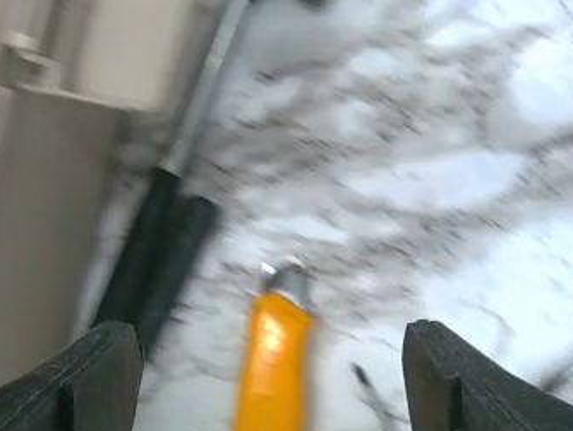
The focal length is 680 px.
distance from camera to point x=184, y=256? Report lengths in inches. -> 11.9
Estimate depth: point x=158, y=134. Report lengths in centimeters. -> 32.4
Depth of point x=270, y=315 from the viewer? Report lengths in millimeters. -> 283
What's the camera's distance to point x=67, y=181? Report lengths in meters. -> 0.277
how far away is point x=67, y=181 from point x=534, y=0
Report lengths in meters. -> 0.211
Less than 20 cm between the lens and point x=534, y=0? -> No
